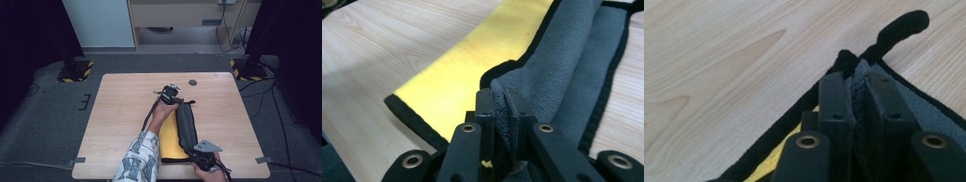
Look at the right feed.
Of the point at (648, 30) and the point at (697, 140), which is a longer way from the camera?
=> point at (648, 30)
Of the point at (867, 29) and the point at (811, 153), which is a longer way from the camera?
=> point at (867, 29)
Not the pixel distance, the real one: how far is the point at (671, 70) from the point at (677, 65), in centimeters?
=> 0.5
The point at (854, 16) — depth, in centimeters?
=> 19.8
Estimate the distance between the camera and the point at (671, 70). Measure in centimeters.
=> 17.5
